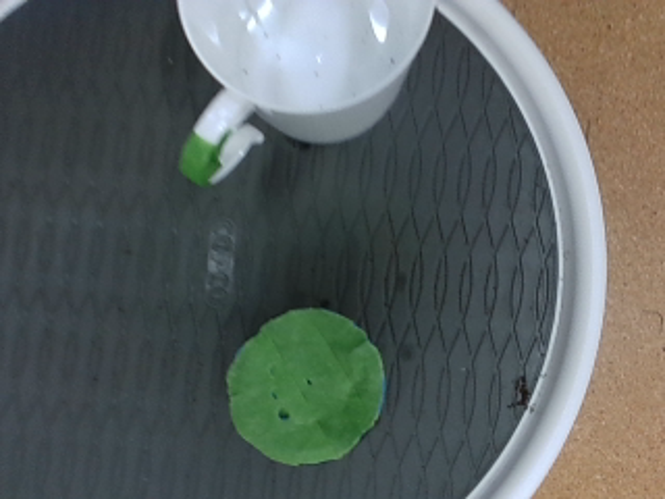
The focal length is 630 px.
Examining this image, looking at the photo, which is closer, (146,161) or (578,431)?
(146,161)

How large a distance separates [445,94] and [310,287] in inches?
3.75

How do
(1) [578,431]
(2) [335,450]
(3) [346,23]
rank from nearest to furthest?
(2) [335,450] → (3) [346,23] → (1) [578,431]

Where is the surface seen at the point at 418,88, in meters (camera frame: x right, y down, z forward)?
(0.031, -0.065, 0.258)

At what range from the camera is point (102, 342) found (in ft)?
0.83

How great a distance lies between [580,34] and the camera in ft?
1.44

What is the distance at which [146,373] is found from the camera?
25.4cm

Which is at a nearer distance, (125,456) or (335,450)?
(335,450)

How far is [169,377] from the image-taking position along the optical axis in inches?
9.99

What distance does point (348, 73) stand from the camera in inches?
9.73

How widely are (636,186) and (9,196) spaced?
0.38 metres

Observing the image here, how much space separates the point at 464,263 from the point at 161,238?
0.12 m

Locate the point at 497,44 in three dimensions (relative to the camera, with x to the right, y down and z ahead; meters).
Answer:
(0.061, -0.080, 0.252)

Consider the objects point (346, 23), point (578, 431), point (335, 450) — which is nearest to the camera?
point (335, 450)

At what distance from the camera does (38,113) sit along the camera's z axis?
0.850 feet

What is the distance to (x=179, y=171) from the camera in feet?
0.85

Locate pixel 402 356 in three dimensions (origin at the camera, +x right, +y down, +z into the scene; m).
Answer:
(0.024, 0.043, 0.253)

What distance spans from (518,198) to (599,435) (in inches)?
9.65

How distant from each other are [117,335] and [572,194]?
18.7 cm

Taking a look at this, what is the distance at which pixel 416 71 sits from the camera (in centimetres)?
25.9

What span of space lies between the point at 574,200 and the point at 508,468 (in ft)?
0.35

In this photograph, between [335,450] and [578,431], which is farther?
[578,431]

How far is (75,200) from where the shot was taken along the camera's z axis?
257 mm
